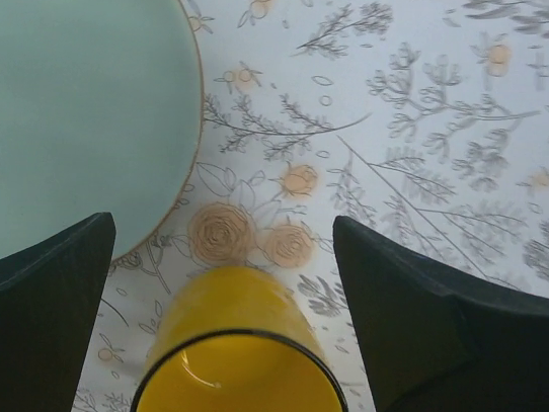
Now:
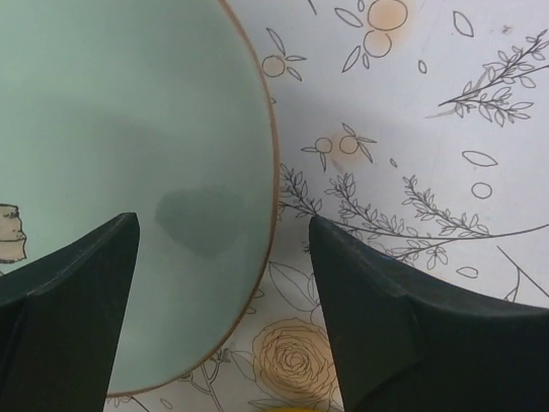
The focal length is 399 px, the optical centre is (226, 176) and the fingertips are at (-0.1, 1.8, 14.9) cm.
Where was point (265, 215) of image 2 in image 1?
[192, 126]
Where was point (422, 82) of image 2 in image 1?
[286, 34]
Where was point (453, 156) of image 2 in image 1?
[307, 80]
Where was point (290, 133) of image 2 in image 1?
[207, 69]
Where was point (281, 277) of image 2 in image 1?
[205, 173]
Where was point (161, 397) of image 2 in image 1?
[116, 287]
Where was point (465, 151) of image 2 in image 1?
[314, 76]
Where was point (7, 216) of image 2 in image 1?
out of view
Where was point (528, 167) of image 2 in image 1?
[349, 85]
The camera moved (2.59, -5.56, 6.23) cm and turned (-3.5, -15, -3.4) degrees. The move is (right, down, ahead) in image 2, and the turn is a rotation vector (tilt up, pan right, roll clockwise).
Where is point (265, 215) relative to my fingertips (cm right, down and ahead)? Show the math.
Match in image 1: (192, 126)
Lens distortion: small
Without the rotation = (192, 126) rotated by (3.5, 15, 3.4) degrees = (301, 101)
Shift in y = 101 − 215 = -114 px
Pixels from centre = 101 − 176 = -75 px
Depth = (focal length × move down − pixels from centre × move ahead) / shift = (399 × (-5.56) − (-75) × 6.23) / (-114) = (-2218.44 − (-467.25)) / (-114) = -1751.19 / (-114) = 15.4 cm
Right of the camera = (x − centre x) × depth / focal length = (265 − 226) × 15.4 / 399 = 1.5 cm
Down from the camera = (y − centre y) × depth / focal length = (215 − 176) × 15.4 / 399 = 1.5 cm
From the fingertips = (right, down, depth) − fingertips = (1.5, 1.5, 15.4) − (-0.1, 1.8, 14.9) = (1.6, -0.3, 0.5) cm
Would closing now pinch that exact spot? maybe
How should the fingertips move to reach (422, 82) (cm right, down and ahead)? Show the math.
Match in image 1: (286, 34)
Lens distortion: small
Without the rotation = (286, 34) rotated by (3.5, 15, 3.4) degrees = (413, 0)
Shift in y = 0 − 82 = -82 px
Pixels from centre = 0 − 176 = -176 px
Depth = (focal length × move down − pixels from centre × move ahead) / shift = (399 × (-5.56) − (-176) × 6.23) / (-82) = (-2218.44 − (-1096.48)) / (-82) = -1121.96 / (-82) = 13.7 cm
Right of the camera = (x − centre x) × depth / focal length = (422 − 226) × 13.7 / 399 = 6.7 cm
Down from the camera = (y − centre y) × depth / focal length = (82 − 176) × 13.7 / 399 = -3.2 cm
From the fingertips = (right, down, depth) − fingertips = (6.7, -3.2, 13.7) − (-0.1, 1.8, 14.9) = (6.8, -5.0, -1.2) cm
Would closing now pinch that exact spot? no
